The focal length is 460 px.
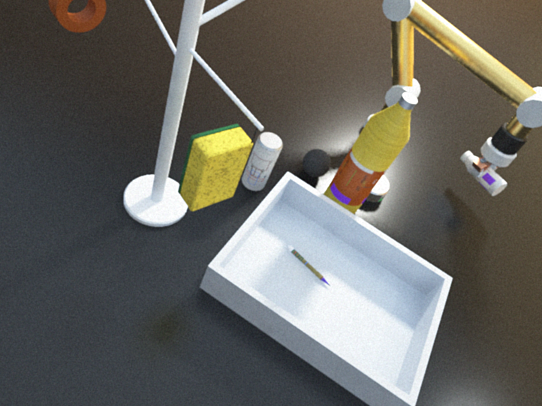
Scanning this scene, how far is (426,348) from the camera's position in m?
0.79

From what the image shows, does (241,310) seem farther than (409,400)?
Yes

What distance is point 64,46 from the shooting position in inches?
43.64

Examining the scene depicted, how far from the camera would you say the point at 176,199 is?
35.68 inches

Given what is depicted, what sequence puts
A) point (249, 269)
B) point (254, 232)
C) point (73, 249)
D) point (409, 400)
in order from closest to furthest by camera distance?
point (409, 400) < point (73, 249) < point (249, 269) < point (254, 232)

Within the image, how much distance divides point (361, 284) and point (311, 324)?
0.510 ft

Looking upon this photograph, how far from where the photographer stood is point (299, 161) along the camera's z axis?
1110mm

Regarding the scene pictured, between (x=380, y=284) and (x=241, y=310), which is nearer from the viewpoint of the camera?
(x=241, y=310)

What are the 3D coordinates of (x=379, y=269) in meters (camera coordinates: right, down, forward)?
(0.231, 0.143, 0.969)

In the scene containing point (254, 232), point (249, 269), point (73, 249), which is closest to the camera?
point (73, 249)

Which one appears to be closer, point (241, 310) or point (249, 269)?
point (241, 310)

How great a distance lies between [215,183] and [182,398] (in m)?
0.34

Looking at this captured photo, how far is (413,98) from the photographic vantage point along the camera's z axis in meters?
0.84

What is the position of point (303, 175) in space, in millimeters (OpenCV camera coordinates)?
(78, -64, 1083)

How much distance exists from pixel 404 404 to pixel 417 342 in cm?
14.4

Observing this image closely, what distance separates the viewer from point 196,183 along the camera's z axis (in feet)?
1.98

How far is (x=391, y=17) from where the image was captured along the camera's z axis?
105.9cm

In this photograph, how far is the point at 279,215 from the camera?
0.98 m

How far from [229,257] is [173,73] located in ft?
1.12

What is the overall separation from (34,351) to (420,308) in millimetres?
707

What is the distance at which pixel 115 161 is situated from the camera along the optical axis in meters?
0.94

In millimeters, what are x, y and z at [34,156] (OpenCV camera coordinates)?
(-455, -90, 884)

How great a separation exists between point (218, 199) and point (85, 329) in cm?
29.8
